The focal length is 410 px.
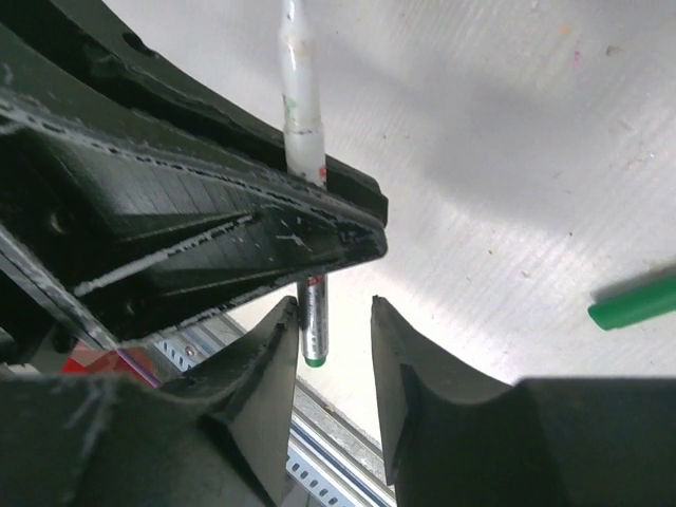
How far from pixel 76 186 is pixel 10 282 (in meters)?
0.030

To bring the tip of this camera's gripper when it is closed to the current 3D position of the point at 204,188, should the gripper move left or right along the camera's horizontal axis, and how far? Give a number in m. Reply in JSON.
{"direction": "left", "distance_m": 0.031}

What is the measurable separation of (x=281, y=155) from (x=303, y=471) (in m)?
0.318

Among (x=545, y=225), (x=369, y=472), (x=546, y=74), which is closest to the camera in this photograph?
(x=546, y=74)

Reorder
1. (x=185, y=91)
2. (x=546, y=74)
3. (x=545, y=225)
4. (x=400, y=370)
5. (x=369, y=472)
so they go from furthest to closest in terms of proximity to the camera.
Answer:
(x=369, y=472) > (x=545, y=225) > (x=546, y=74) > (x=185, y=91) > (x=400, y=370)

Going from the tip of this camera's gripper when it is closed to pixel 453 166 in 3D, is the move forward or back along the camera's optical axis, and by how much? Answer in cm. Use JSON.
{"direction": "forward", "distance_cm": 2.9}

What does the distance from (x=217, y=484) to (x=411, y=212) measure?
15.8cm

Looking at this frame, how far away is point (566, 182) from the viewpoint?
0.520 feet

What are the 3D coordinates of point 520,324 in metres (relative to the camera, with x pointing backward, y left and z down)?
(-0.193, -0.085, 0.032)

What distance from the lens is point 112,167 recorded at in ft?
0.306

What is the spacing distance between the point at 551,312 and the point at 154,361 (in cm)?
38.5

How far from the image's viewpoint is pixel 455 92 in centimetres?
16.6

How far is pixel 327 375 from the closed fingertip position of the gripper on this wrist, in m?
0.148

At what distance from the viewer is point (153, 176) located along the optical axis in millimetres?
95

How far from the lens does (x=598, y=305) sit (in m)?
0.166

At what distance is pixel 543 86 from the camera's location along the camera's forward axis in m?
0.149

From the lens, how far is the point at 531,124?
15.6 cm

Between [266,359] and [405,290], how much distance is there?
14.1 cm

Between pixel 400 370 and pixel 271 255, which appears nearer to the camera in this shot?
pixel 400 370

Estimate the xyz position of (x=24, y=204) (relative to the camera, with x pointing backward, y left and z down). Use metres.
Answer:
(-0.091, 0.070, -0.012)

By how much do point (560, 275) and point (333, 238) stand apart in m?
0.116

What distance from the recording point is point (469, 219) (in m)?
0.185

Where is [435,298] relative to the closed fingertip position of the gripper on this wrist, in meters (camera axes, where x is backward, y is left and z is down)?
(-0.062, -0.051, 0.004)

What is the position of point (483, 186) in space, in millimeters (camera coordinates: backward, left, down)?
(-176, -62, -30)

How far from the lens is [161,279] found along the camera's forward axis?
0.118m

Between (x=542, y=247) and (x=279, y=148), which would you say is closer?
(x=279, y=148)

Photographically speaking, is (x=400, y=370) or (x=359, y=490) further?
(x=359, y=490)
